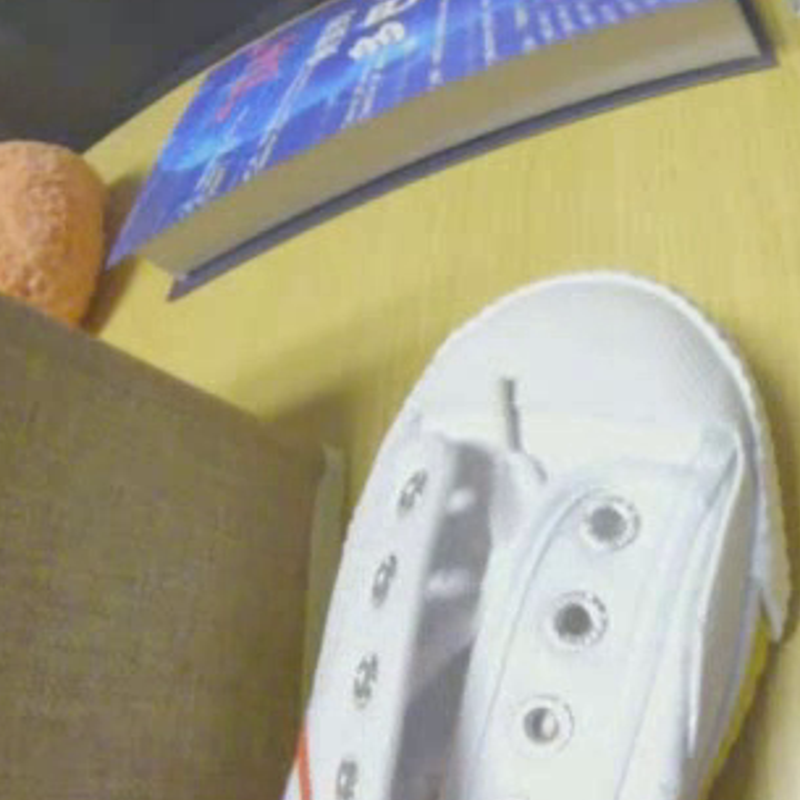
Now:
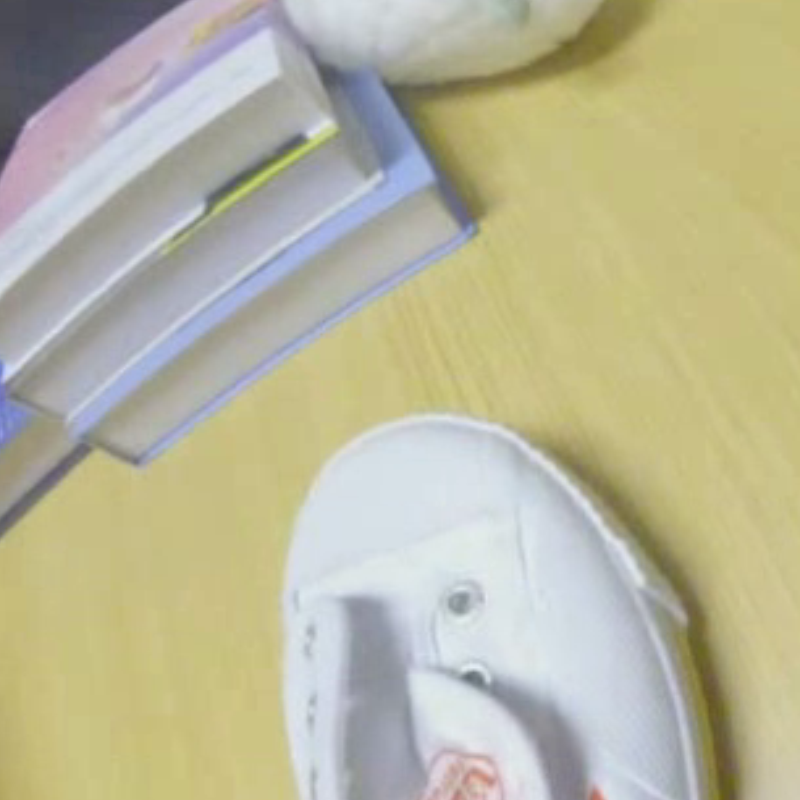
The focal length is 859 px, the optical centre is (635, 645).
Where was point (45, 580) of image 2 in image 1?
[640, 203]
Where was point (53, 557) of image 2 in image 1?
[665, 178]
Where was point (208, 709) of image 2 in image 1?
out of view
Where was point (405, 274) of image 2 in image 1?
out of view
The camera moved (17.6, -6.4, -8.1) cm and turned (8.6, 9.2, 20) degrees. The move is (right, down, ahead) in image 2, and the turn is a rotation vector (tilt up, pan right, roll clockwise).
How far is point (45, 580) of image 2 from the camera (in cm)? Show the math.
Same point in image 1: (640, 203)
Lens distortion: too large to triangulate
Depth ~ 30.6 cm
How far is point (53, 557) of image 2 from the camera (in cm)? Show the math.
Same point in image 1: (665, 178)
Lens distortion: too large to triangulate
Depth ~ 30.7 cm
